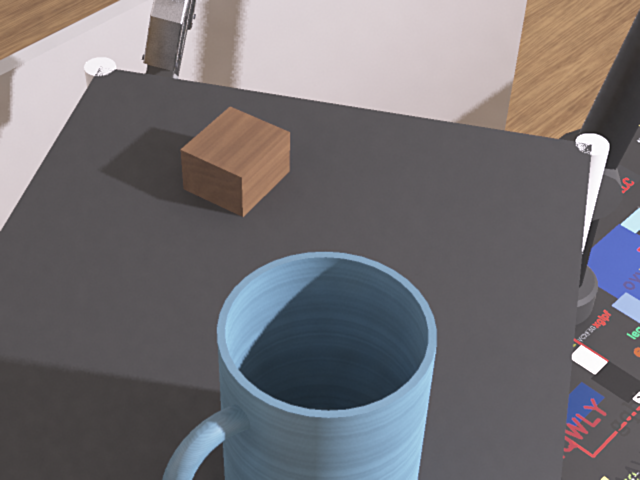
Estimate the distance from the camera to the surface at (x=130, y=132). A rough figure will do. Looks like 671 millimeters.
What's the camera's distance to the surface at (x=519, y=390)? A rough figure will do. Its depth is about 546 millimeters.
Between the surface at (x=591, y=228) and the surface at (x=120, y=91), which is nearer the lens? The nearer one is the surface at (x=120, y=91).
is the surface at (x=597, y=220) behind the block located at (x=235, y=161) depth-wise
Answer yes or no. Yes.
Now find how far the surface at (x=120, y=91) is from the block located at (x=235, y=161). A rough figure will do. About 121 millimeters apart.
Now find how far the surface at (x=548, y=233) is from the surface at (x=130, y=132). A rough figure will do. About 238 millimeters, straight-line.
I want to know how far the surface at (x=597, y=220) is from the surface at (x=591, y=228). A rough figure will do. They're about 9 millimeters apart.
In this picture, how far from the camera is the surface at (x=49, y=158)? A rough figure will do. Maybe 653 millimeters.
